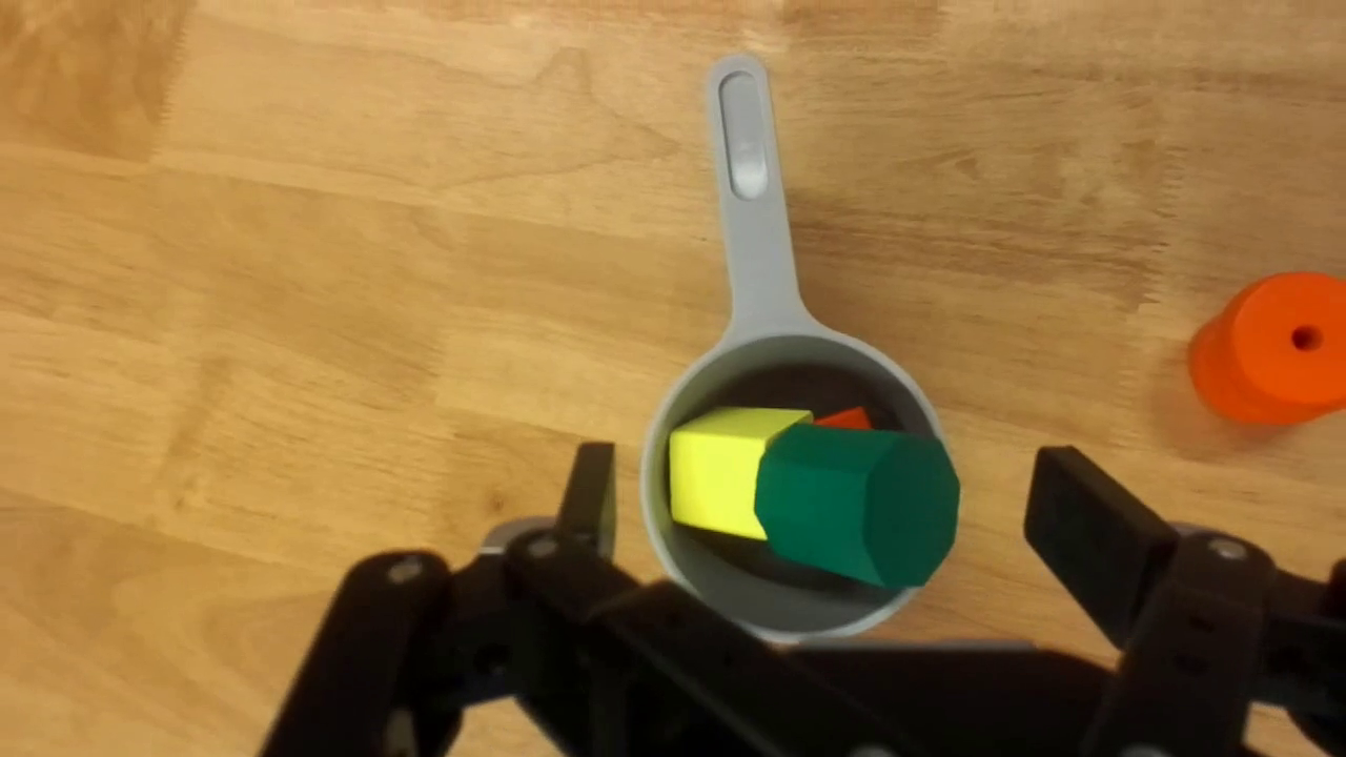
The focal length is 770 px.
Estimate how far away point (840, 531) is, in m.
0.182
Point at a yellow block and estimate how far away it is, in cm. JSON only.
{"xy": [726, 473], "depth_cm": 21.7}
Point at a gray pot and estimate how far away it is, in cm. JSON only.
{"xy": [736, 597], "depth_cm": 22.7}
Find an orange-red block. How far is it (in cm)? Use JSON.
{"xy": [1278, 351], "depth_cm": 20.6}
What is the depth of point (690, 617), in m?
0.092
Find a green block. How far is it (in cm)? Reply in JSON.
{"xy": [853, 505], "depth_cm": 17.8}
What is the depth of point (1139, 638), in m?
0.089
